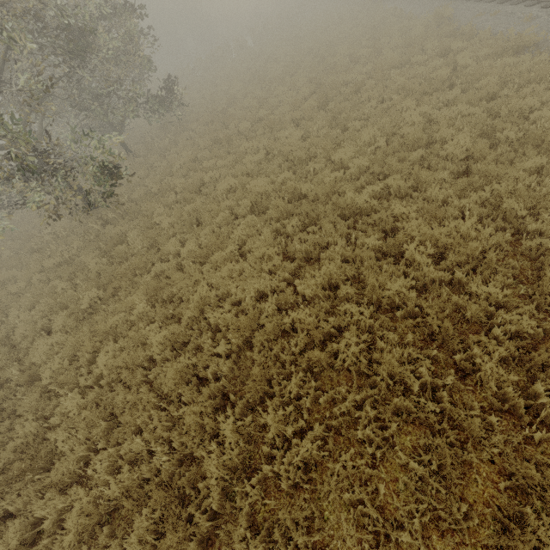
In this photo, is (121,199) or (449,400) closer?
(449,400)

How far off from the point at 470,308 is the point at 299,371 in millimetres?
3069

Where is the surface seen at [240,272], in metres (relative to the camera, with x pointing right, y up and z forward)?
(-0.91, 0.06, 7.20)

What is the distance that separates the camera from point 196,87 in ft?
91.0

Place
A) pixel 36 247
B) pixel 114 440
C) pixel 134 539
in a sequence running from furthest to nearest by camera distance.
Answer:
1. pixel 36 247
2. pixel 114 440
3. pixel 134 539

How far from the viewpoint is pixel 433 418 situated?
12.4 feet

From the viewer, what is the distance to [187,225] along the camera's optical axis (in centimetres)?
983

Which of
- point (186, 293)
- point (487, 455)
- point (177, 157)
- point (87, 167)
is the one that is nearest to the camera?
point (487, 455)

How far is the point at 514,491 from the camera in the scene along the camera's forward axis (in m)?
3.32

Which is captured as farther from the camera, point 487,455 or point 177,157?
point 177,157

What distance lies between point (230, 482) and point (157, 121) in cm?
1955

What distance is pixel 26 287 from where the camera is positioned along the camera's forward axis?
10562 millimetres

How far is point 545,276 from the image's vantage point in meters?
4.36

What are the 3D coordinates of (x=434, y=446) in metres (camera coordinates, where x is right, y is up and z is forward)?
(2.05, -2.20, 3.53)

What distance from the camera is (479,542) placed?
10.3 feet

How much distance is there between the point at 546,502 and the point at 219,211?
30.0 ft

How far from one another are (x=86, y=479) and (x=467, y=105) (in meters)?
13.3

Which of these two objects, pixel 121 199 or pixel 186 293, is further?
pixel 121 199

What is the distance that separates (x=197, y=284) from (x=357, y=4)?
34.4 meters

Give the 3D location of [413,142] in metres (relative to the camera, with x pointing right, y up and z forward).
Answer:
(4.10, 3.92, 8.12)

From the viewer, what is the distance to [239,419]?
186 inches

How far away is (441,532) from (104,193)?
11.7 metres
